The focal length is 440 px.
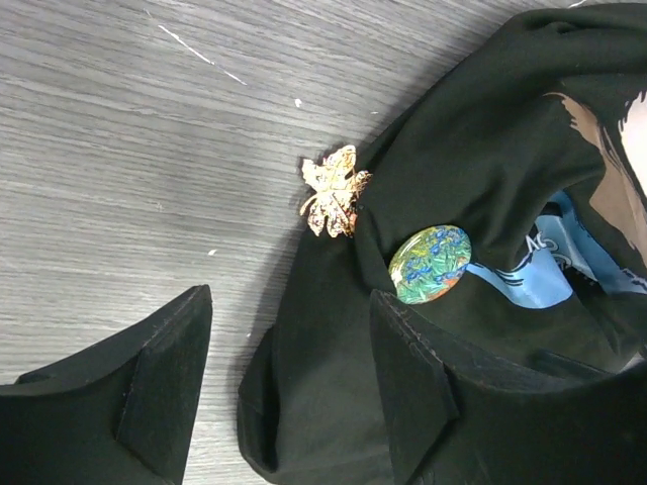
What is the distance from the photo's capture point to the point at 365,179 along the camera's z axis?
196mm

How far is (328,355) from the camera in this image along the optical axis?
186 mm

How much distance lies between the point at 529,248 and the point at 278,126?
0.12 metres

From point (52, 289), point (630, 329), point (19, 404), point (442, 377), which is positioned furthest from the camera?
point (630, 329)

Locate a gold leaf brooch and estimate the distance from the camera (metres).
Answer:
(334, 190), 0.199 metres

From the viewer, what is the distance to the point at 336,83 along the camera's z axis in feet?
0.61

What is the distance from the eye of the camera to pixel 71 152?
0.16 m

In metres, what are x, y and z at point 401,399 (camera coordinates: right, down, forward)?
(0.018, 0.037, 0.104)

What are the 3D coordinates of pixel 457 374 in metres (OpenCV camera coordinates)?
(0.023, 0.022, 0.076)

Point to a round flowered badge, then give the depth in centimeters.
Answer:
(432,264), 20.2 centimeters

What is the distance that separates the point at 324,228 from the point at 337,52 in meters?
0.07

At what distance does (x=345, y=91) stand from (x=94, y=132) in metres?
0.10

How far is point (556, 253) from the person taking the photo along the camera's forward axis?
0.732 ft

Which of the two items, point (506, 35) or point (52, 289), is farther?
point (506, 35)

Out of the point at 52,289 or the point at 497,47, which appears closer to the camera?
the point at 52,289

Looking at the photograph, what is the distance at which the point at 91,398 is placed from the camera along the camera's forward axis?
61 millimetres

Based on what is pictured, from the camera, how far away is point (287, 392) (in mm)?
184

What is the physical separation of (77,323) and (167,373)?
10.4cm

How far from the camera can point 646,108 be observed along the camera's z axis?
0.23 meters
